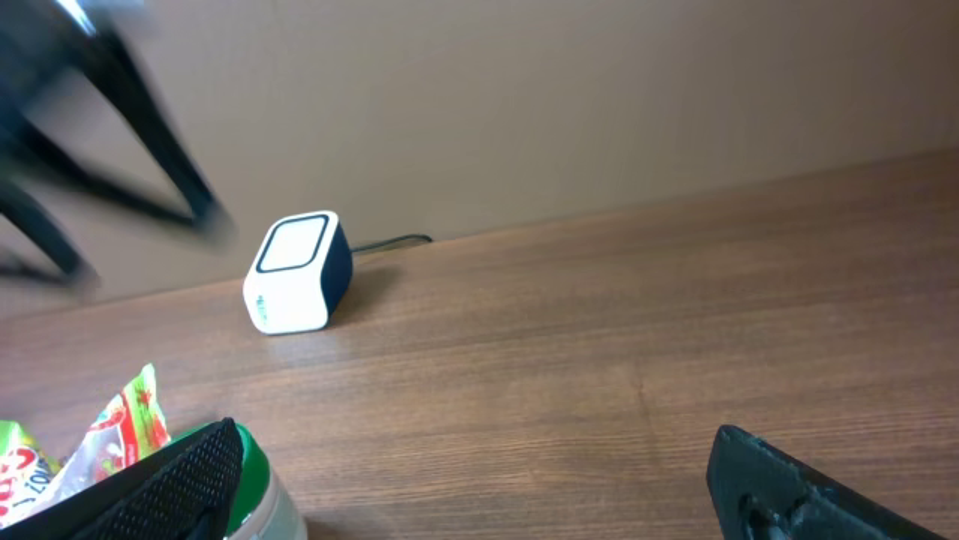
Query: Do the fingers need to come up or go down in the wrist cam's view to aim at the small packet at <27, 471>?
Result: Down.
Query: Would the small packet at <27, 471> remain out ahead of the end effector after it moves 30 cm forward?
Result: No.
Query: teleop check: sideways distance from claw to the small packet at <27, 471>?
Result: Left 30.3 cm.
